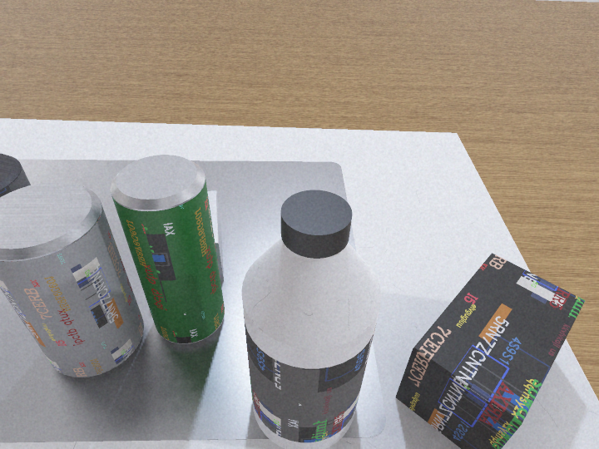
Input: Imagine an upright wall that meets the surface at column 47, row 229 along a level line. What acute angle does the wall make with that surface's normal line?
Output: 0 deg
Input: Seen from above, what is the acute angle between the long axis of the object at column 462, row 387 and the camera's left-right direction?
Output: 47 deg
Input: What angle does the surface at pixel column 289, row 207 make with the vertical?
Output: 90 deg
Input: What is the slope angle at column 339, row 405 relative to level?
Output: 90 deg
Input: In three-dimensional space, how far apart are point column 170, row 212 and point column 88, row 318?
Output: 8.9 centimeters
